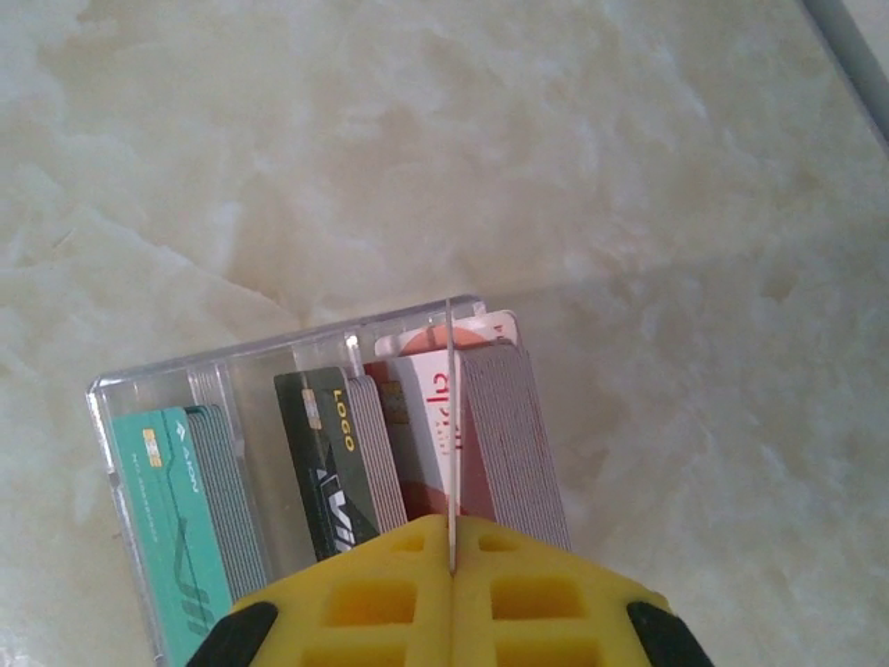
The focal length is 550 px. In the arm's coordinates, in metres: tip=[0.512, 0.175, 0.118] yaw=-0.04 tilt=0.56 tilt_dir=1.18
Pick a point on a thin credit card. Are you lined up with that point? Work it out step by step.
Thin credit card: pixel (313, 396)
Where the gripper would land: (411, 495)
Error right in the image ≈ -0.024 m
Error up in the image ≈ 0.024 m
Image right, in the arm's axes = (cos(yaw), sin(yaw)) = (cos(-0.04), sin(-0.04)) = (0.999, -0.040)
Image up, in the arm's axes = (-sin(yaw), cos(yaw)) = (0.040, 0.999)
Move = error right × image right + error up × image up = -0.024 × (0.999, -0.040) + 0.024 × (0.040, 0.999) = (-0.023, 0.025) m
New position = tip + move = (0.512, 0.175) + (-0.023, 0.025) = (0.489, 0.200) m
Distance to move = √((-0.023)² + 0.025²) = 0.034 m
Lined up (within 0.02 m)? 0.034 ≥ 0.02, so no
